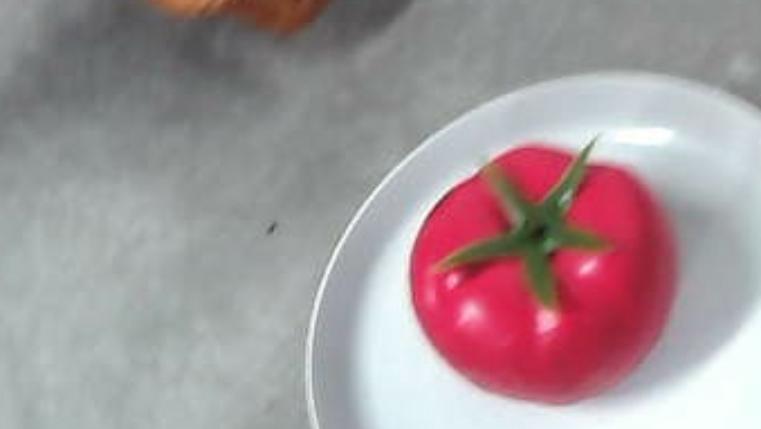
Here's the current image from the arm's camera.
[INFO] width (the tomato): 75 millimeters
